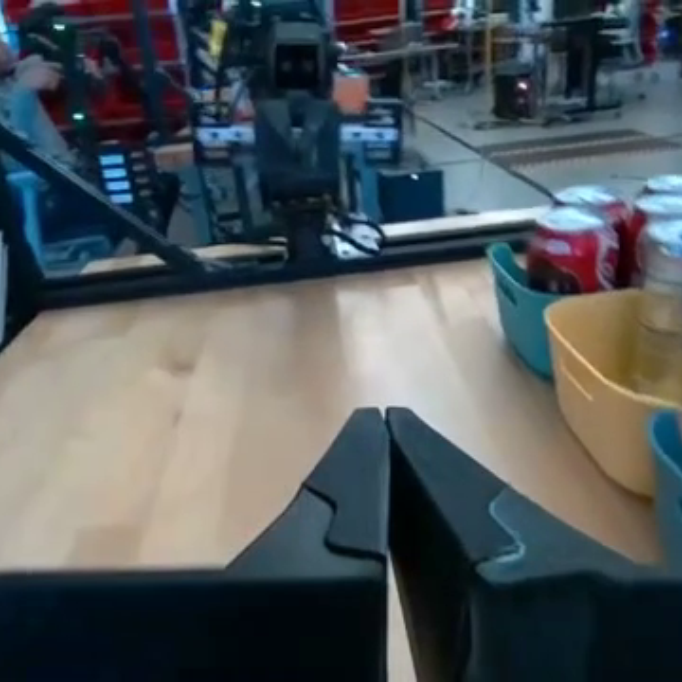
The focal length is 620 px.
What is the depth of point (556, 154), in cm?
448.7
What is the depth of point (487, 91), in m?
5.055
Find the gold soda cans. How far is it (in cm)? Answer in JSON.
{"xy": [681, 285], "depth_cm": 37.7}
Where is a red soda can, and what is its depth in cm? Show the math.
Location: (571, 249)
Edges: (527, 250), (618, 250)
Apparent size = 618 - 527 = 91 px
Physical size ~ 6.6 cm
Distance = focal length * physical size / apparent size = 620 * 6.6 / 91 = 45.0 cm
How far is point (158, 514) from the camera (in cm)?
40.7
